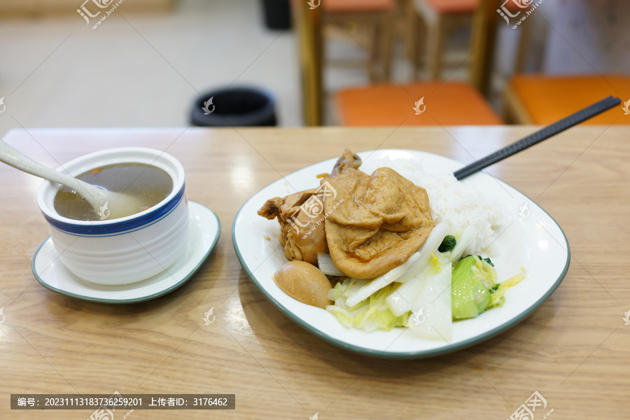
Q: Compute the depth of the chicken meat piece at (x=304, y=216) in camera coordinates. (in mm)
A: 502 mm, roughly.
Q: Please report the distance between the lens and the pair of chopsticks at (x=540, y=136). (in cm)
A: 58.2 cm from the camera.
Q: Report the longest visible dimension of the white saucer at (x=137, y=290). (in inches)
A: Roughly 5.4 in at its longest.
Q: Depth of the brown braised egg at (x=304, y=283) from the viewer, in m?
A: Depth: 0.478 m.
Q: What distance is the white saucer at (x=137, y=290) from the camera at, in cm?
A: Maybe 50.4 cm.
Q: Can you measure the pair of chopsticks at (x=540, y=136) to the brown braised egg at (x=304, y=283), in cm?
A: They're about 25.7 cm apart.
